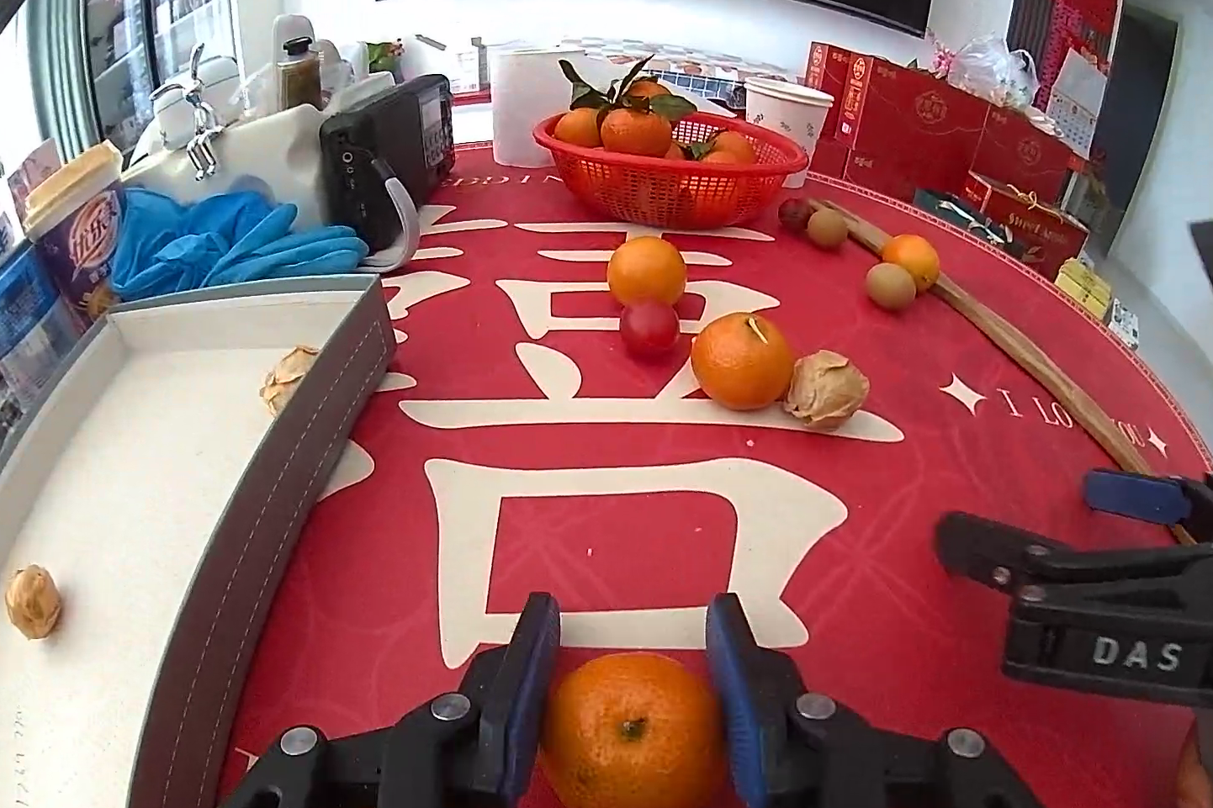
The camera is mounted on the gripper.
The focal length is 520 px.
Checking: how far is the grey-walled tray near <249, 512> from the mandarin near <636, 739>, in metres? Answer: About 0.108 metres
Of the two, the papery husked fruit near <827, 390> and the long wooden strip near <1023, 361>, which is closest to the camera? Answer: The papery husked fruit
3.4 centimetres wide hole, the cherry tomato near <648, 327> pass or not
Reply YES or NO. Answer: YES
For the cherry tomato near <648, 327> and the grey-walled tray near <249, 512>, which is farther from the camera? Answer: The cherry tomato
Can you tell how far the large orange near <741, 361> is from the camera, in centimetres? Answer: About 16.0 centimetres
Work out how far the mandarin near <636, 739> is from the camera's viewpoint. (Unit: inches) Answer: About 3.4 inches
